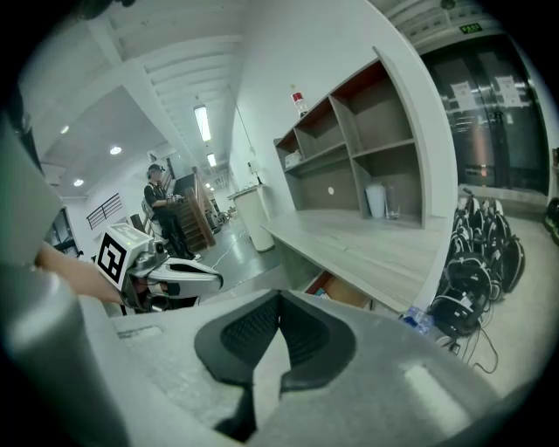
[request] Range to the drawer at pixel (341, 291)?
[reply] Roughly 0.393 meters.
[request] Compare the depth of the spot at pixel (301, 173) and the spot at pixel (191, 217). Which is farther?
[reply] I'd go with the spot at pixel (191, 217).
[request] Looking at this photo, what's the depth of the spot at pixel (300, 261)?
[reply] Somewhere near 1.167 meters.
